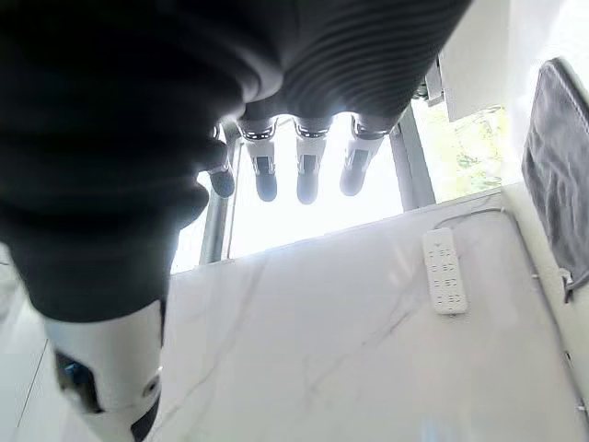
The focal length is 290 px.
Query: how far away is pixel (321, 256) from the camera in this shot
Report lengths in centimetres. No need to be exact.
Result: 93
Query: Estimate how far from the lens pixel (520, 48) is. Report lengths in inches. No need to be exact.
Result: 17
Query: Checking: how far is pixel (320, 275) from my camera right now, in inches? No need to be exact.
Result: 36
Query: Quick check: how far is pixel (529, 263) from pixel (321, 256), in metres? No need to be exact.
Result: 0.51
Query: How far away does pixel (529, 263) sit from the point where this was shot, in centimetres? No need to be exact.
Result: 65
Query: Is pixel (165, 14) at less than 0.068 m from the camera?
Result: Yes
